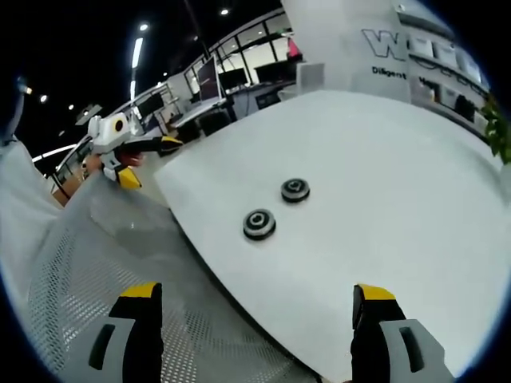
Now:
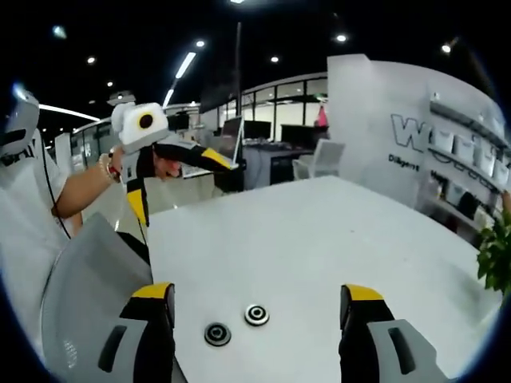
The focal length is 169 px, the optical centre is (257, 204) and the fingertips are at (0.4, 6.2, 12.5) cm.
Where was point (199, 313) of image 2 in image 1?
[233, 212]
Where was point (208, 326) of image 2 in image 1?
[246, 216]
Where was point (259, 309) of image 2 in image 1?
[297, 182]
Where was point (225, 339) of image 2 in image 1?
[268, 226]
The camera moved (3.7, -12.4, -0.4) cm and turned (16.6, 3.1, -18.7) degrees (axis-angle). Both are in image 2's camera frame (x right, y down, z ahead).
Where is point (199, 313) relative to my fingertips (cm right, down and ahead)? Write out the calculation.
Match in image 1: (233, 212)
Lens distortion: too large to triangulate
Depth: about 24.5 cm
Right of the camera: about -10.5 cm
Down from the camera: about 19.8 cm
Offset = (right, down, depth) - fingertips = (-10.5, 19.8, 24.5) - (0.4, 6.2, 12.5) = (-10.9, 13.6, 12.0) cm
If I closed now, would that point be between the fingertips? no
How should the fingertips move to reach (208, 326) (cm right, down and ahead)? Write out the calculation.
Match in image 1: (246, 216)
Lens distortion: too large to triangulate
Depth: about 21.0 cm
Right of the camera: about -7.8 cm
Down from the camera: about 19.6 cm
Offset = (right, down, depth) - fingertips = (-7.8, 19.6, 21.0) - (0.4, 6.2, 12.5) = (-8.2, 13.4, 8.5) cm
If I closed now, would that point be between the fingertips? no
